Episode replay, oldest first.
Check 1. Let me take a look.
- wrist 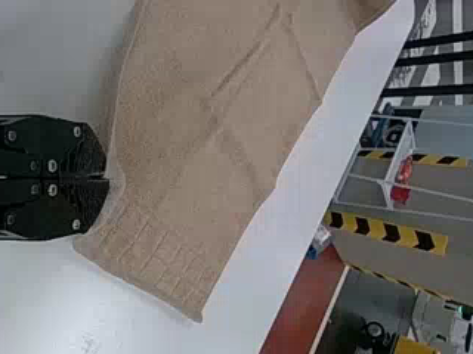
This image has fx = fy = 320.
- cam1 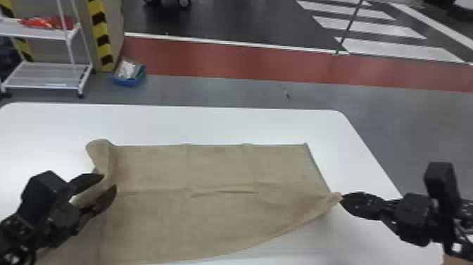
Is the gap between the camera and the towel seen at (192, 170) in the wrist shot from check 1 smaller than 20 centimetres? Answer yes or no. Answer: no
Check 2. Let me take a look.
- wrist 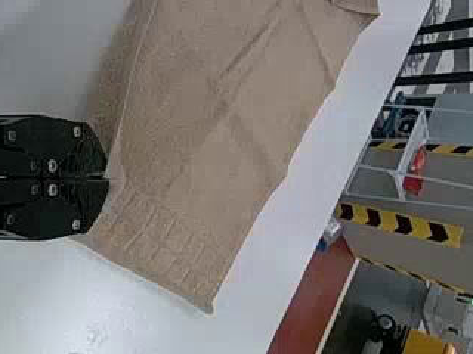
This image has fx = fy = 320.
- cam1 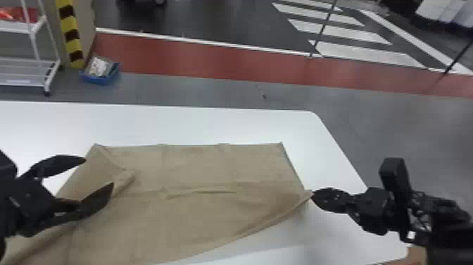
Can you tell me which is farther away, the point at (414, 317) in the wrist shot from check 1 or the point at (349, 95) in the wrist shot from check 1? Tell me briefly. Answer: I think the point at (414, 317) in the wrist shot from check 1.
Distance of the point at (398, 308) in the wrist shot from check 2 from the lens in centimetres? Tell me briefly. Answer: 443.3 centimetres or so.
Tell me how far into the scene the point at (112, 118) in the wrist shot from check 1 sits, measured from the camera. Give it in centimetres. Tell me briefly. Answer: I'd estimate 30.4 centimetres.
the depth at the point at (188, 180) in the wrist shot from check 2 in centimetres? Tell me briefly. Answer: Roughly 34.8 centimetres from the viewpoint.
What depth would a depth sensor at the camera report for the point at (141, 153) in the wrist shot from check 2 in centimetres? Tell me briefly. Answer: Depth: 30.7 centimetres.
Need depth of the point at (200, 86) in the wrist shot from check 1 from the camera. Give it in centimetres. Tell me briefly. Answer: Around 36.7 centimetres.
